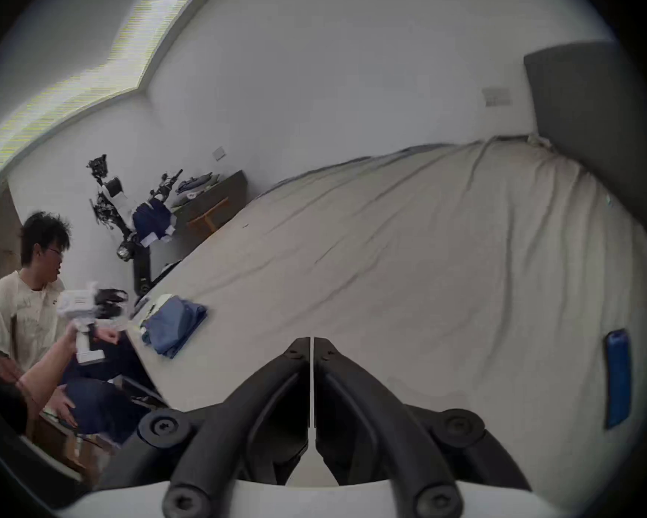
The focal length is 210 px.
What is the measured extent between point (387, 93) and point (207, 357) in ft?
4.572

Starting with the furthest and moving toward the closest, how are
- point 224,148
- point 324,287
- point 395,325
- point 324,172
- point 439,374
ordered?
point 224,148, point 324,172, point 324,287, point 395,325, point 439,374

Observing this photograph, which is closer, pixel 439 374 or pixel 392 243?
pixel 439 374

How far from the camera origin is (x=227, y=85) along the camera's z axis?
1.160m

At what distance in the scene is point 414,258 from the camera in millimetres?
354

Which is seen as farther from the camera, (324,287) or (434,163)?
(434,163)

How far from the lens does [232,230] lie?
0.983 metres

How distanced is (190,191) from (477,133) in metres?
2.115

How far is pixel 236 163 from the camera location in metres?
1.682

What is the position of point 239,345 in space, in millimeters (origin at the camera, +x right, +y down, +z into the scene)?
(-152, 160, 345)

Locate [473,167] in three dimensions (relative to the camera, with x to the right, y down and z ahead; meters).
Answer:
(0.490, -0.288, 0.528)

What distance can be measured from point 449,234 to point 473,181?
10.52 inches

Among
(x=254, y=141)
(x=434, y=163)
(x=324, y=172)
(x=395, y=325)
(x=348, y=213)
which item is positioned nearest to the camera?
(x=395, y=325)

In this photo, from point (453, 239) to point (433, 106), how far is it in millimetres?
1019

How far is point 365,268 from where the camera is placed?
38.7 centimetres

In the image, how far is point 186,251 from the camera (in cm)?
180.0

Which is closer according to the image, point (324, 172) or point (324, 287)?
point (324, 287)

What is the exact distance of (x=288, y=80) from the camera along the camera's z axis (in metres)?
1.041

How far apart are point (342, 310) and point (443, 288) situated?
6.32 inches

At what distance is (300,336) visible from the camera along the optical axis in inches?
12.51

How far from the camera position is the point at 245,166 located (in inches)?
65.77

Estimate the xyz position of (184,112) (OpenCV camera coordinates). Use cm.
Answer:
(-135.2, -145.3, 143.4)

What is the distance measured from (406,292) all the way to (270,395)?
0.931ft
